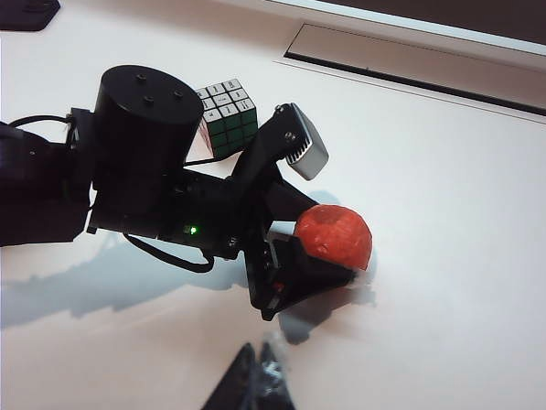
Give the along-axis distance from the fingertip plane to the orange-red fruit. Looks like 20.4 centimetres.
Give the along-axis distance from the fingertip plane to the cube at x=229, y=125. Looks like 35.4 centimetres.
How far do I need to slide sideways to line up with the orange-red fruit? Maybe 3.4 centimetres to the right.
Operator question: is the cube at x=229, y=125 to the gripper's left in this view? Return a boolean. true
